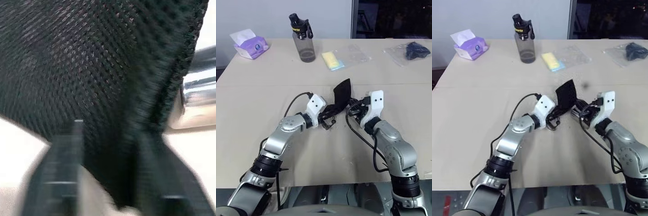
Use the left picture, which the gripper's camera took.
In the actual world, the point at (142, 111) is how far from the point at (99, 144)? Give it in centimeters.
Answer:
2.4
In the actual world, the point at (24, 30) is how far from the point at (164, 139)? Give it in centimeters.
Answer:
10.2
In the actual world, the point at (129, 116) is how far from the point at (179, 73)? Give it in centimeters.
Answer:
2.4
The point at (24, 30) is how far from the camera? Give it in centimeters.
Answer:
12.9
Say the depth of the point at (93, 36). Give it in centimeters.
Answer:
10.7
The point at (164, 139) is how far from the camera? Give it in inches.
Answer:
3.0
